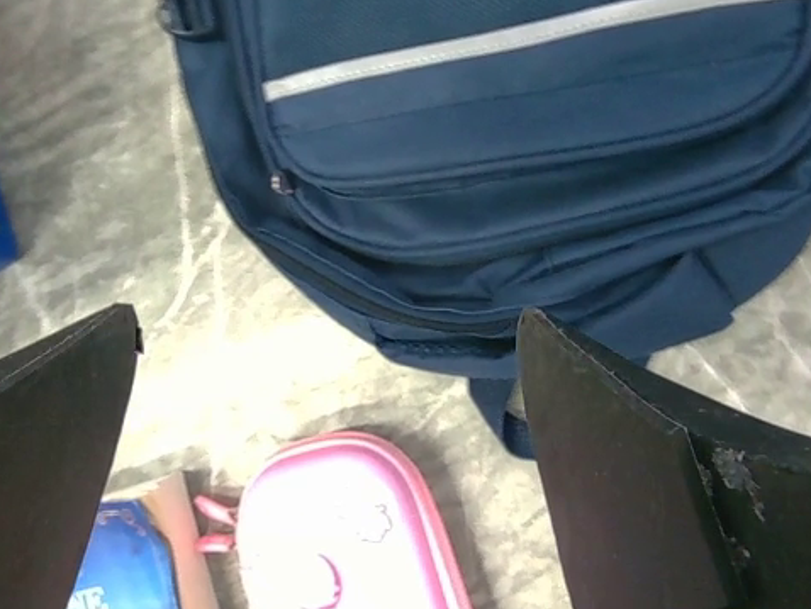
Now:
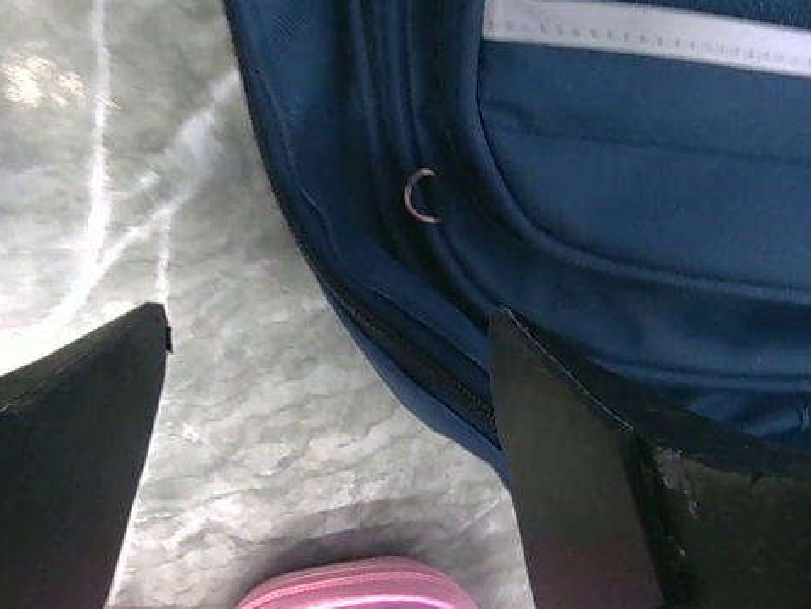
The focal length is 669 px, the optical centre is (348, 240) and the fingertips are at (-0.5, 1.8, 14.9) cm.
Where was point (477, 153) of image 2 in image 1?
[276, 151]
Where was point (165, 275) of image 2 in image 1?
[219, 277]
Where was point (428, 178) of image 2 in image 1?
[285, 173]
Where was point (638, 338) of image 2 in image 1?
[411, 230]
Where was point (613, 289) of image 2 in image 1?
[369, 201]
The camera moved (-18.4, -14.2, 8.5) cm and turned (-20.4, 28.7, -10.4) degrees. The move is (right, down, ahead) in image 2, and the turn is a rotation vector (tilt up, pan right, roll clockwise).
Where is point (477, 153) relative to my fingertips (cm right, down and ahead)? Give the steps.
Same point in image 1: (276, 151)
Lens distortion: small
Corrected for the turn = (276, 151) rotated by (20.4, -28.7, 10.4) degrees = (-108, -228)
Shift in x = -108 − 477 = -585 px
Pixels from centre = -108 − 348 = -456 px
Depth = (focal length × move right − pixels from centre × move ahead) / shift = (669 × (-18.4) − (-456) × 8.5) / (-585) = (-12309.6 − (-3876)) / (-585) = -8433.6 / (-585) = 14.4 cm
Right of the camera = (x − centre x) × depth / focal length = (477 − 348) × 14.4 / 669 = 2.8 cm
Down from the camera = (y − centre y) × depth / focal length = (153 − 240) × 14.4 / 669 = -1.9 cm
Offset = (right, down, depth) − fingertips = (2.8, -1.9, 14.4) − (-0.5, 1.8, 14.9) = (3.3, -3.7, -0.5) cm
Would the fingertips close on that exact spot? no
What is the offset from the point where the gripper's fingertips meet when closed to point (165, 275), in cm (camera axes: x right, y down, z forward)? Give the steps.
Same point in image 1: (219, 277)
Lens distortion: small
Corrected for the turn = (219, 277) rotated by (20.4, -28.7, 10.4) degrees = (-211, -69)
Shift in x = -211 − 165 = -376 px
Pixels from centre = -211 − 348 = -559 px
Depth = (focal length × move right − pixels from centre × move ahead) / shift = (669 × (-18.4) − (-559) × 8.5) / (-376) = (-12309.6 − (-4751.5)) / (-376) = -7558.1 / (-376) = 20.1 cm
Right of the camera = (x − centre x) × depth / focal length = (165 − 348) × 20.1 / 669 = -5.5 cm
Down from the camera = (y − centre y) × depth / focal length = (275 − 240) × 20.1 / 669 = 1.1 cm
Offset = (right, down, depth) − fingertips = (-5.5, 1.1, 20.1) − (-0.5, 1.8, 14.9) = (-5.0, -0.7, 5.2) cm
Would the fingertips close on that exact spot? no
